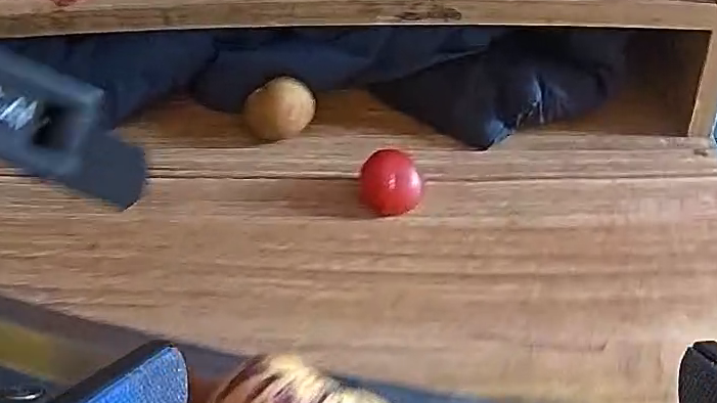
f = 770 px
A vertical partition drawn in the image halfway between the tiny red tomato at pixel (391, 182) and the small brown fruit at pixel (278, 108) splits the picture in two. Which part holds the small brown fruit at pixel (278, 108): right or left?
left

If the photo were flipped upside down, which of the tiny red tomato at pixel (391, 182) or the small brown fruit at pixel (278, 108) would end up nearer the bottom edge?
the small brown fruit

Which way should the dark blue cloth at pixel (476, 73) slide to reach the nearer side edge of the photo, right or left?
right

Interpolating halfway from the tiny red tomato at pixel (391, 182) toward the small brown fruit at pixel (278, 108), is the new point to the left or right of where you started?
left

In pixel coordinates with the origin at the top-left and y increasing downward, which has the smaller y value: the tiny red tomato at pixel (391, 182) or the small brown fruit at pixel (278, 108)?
the small brown fruit

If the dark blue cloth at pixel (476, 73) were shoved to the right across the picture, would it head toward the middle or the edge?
the edge

